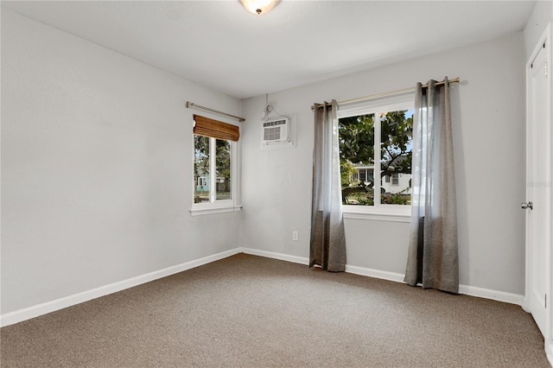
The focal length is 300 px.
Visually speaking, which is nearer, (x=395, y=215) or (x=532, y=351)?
(x=532, y=351)

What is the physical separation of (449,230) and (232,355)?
225 centimetres

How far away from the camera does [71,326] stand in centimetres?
220

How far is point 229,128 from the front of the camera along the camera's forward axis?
4297 millimetres

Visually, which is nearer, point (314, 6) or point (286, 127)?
point (314, 6)

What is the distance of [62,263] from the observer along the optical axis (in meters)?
2.54

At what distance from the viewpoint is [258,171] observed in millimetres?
4363

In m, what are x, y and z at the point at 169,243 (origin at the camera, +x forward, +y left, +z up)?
(3.47, 1.25, -0.70)

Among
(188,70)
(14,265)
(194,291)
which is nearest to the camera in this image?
(14,265)

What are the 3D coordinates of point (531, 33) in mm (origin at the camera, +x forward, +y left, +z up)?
(2332, -2014, 1189)

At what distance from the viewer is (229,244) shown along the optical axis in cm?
432

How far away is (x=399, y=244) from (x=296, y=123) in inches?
77.8

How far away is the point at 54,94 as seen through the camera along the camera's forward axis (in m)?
2.51

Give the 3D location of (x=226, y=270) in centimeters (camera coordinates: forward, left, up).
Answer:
(358, 60, -105)

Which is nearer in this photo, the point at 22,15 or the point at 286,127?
the point at 22,15

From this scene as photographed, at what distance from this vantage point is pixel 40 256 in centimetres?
242

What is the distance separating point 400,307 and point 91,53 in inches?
142

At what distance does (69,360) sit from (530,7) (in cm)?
399

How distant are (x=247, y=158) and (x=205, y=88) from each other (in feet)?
3.80

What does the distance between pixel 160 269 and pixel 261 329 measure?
1.72 m

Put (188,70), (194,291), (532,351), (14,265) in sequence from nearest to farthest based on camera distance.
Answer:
(532,351)
(14,265)
(194,291)
(188,70)

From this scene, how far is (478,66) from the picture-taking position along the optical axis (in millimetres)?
2787

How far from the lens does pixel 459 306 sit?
254cm
